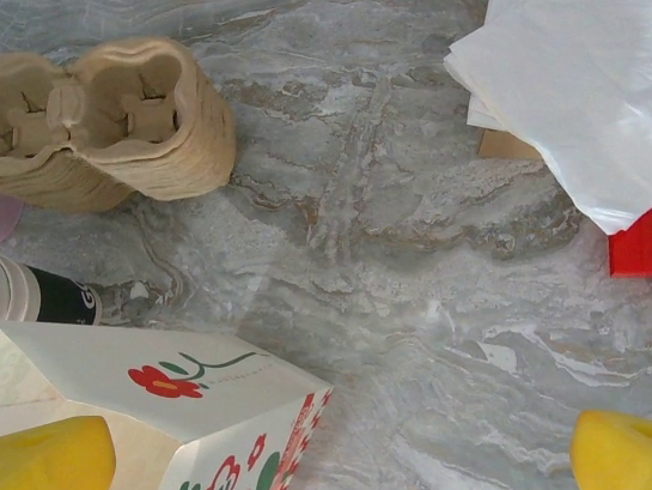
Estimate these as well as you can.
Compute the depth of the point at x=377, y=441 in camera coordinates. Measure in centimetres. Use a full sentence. From where the picture was taken, the point at x=377, y=441 is about 40.8 cm away.
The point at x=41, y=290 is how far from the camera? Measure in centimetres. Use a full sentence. Seen from the camera, the point at x=41, y=290 lies at a depth of 41.5 cm.
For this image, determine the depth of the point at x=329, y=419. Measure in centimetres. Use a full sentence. The photo places the point at x=329, y=419 at a depth of 42.1 cm.
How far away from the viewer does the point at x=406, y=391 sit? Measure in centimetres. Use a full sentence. The point at x=406, y=391 appears at a camera distance of 41.1 cm.
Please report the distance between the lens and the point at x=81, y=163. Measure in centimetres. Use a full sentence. By my estimate, the point at x=81, y=163 is 40.3 cm from the camera.
